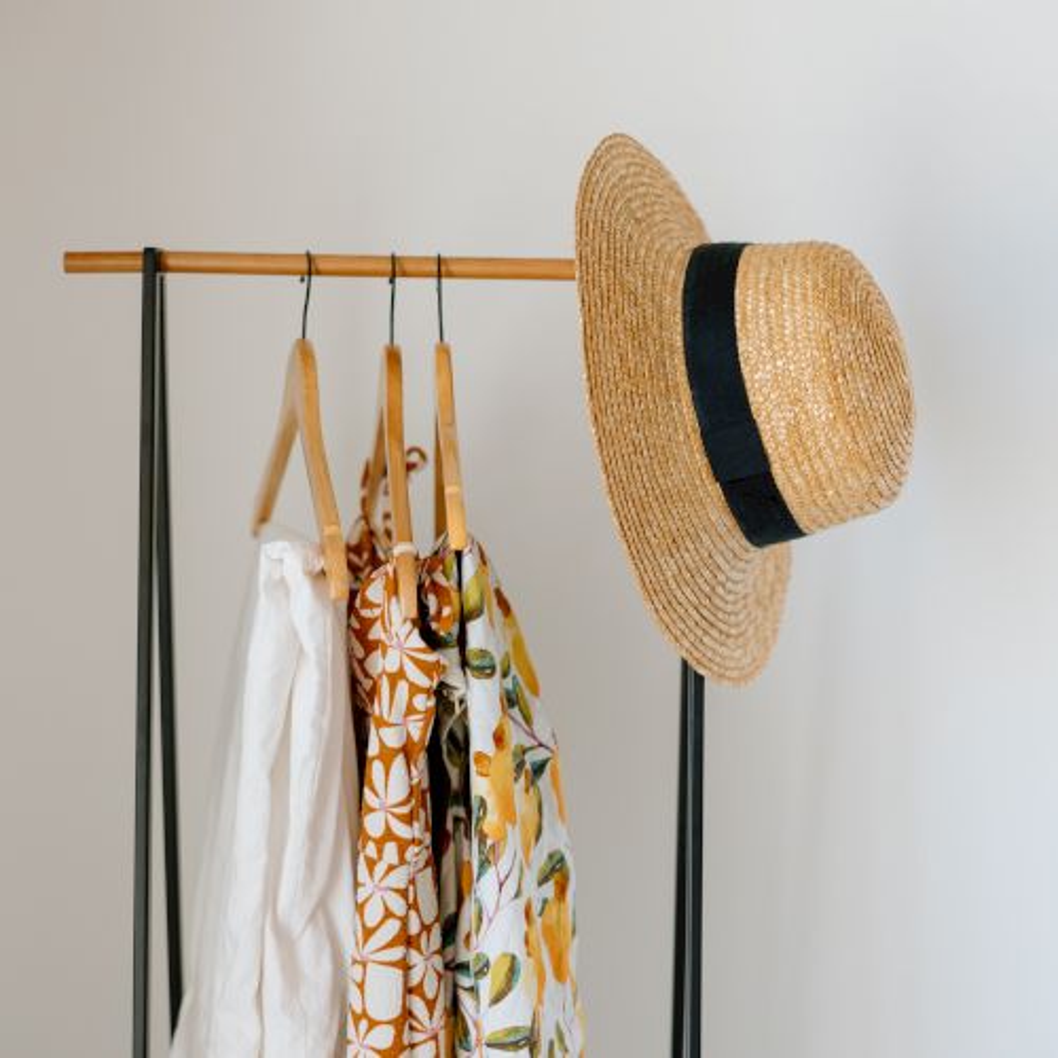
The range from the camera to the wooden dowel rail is 1.53 metres.
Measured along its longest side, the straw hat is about 0.36 metres.
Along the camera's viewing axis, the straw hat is 1.44 metres out.
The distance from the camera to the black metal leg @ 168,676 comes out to 1.65 metres.
